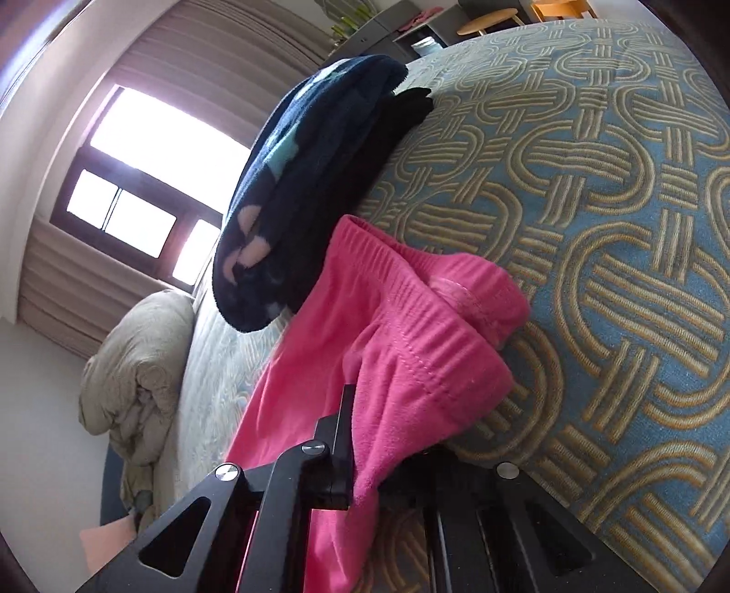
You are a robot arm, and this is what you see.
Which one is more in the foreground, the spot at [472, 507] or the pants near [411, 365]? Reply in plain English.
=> That would be the spot at [472, 507].
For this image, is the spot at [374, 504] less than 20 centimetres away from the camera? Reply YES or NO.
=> YES
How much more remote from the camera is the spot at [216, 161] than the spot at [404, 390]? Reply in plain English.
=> That's about 166.5 centimetres.
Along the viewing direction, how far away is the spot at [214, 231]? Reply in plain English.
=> The depth is 202.3 centimetres.
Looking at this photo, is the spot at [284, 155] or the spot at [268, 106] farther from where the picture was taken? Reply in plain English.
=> I think the spot at [268, 106].
